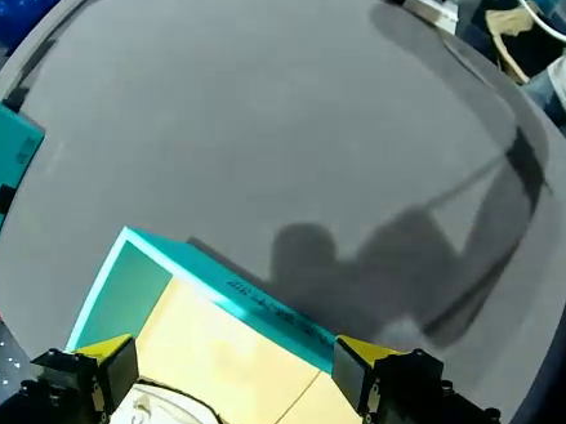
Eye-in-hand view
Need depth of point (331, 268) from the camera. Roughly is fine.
31cm
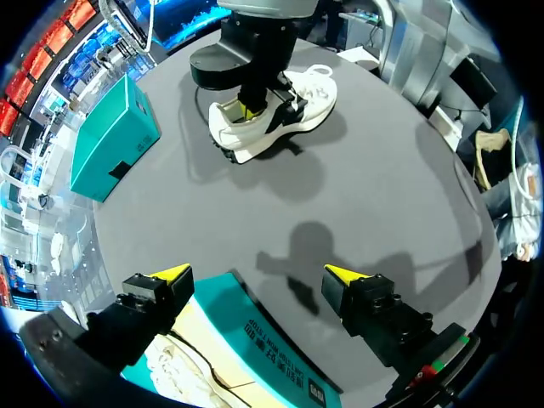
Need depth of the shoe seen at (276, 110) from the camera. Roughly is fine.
26cm
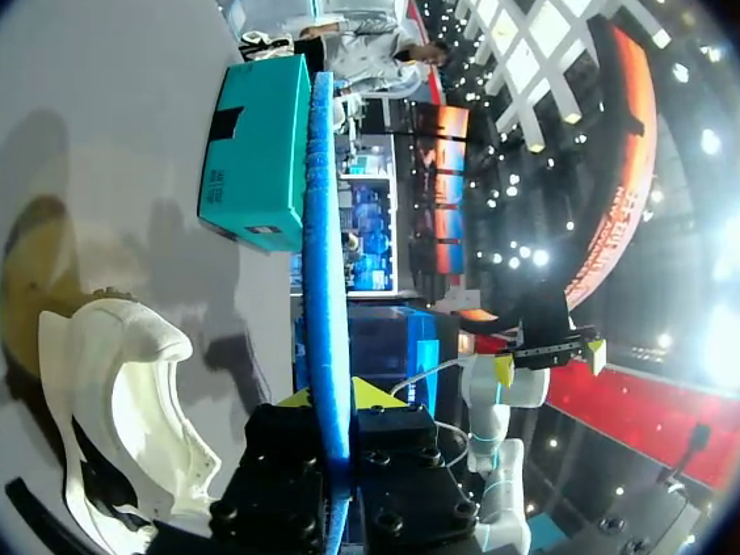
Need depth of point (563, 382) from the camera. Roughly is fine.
305cm
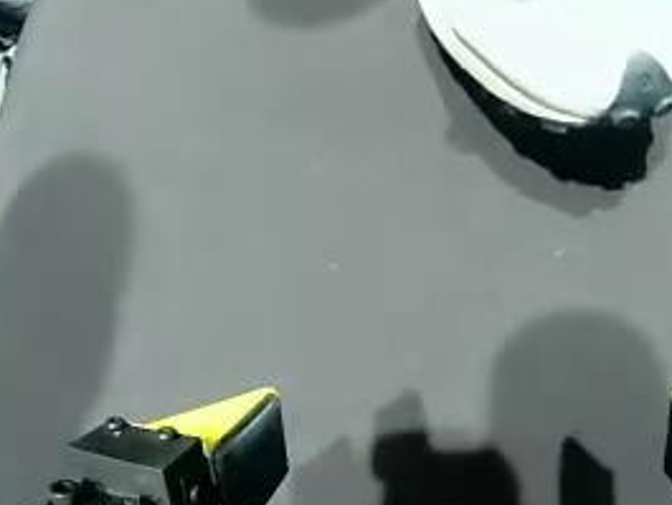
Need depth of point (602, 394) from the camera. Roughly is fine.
19cm
